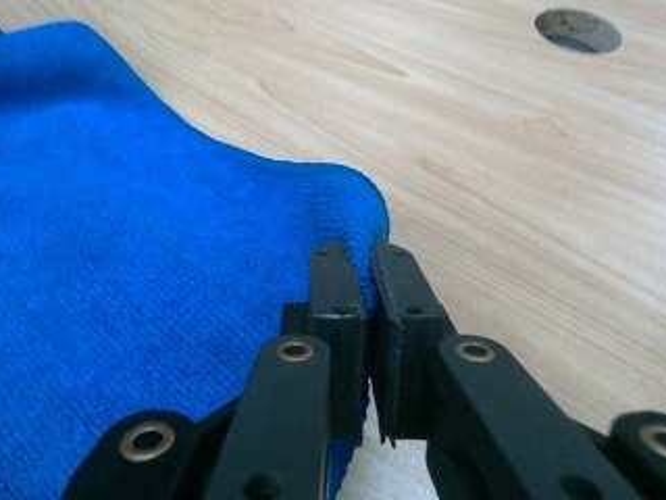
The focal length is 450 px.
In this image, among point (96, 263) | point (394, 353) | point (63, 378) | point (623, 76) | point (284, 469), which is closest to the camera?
point (284, 469)

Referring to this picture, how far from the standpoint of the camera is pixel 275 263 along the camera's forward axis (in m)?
0.158

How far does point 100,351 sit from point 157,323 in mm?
17

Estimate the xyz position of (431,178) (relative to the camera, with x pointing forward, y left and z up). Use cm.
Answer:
(19.6, -4.2, 3.1)

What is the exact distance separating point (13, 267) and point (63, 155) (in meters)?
0.057

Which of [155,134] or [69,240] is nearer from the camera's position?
[69,240]

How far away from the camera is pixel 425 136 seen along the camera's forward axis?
21.2 centimetres

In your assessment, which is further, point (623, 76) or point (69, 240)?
point (623, 76)

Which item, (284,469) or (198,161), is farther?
(198,161)

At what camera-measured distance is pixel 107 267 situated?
15.7cm

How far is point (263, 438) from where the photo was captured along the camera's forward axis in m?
0.053

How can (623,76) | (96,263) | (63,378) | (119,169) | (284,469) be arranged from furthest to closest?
(623,76) > (119,169) > (96,263) > (63,378) > (284,469)

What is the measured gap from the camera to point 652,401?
146 millimetres

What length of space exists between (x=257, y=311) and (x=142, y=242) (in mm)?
56

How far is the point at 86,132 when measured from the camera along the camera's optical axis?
0.636 ft

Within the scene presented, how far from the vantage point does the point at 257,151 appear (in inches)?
7.90

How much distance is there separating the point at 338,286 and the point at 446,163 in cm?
13.3

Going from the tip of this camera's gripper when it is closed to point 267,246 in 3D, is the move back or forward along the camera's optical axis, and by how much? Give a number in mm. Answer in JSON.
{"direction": "forward", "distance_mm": 50}

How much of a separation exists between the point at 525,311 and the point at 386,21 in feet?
0.634

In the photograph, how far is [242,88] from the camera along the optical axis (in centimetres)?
22.5

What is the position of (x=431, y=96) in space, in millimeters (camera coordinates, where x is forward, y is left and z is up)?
(229, -50, 77)

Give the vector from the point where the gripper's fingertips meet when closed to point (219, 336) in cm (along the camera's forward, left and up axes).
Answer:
(2.3, 3.9, -2.0)

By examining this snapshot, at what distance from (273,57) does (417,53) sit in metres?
0.079

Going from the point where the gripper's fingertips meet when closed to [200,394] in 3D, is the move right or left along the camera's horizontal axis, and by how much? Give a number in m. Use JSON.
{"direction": "left", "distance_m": 0.040}

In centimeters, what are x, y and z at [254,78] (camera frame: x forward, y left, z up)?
(23.1, 4.0, 8.8)

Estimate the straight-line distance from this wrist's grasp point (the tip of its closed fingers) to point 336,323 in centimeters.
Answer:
3.6

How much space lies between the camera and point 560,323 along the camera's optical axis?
0.160 metres
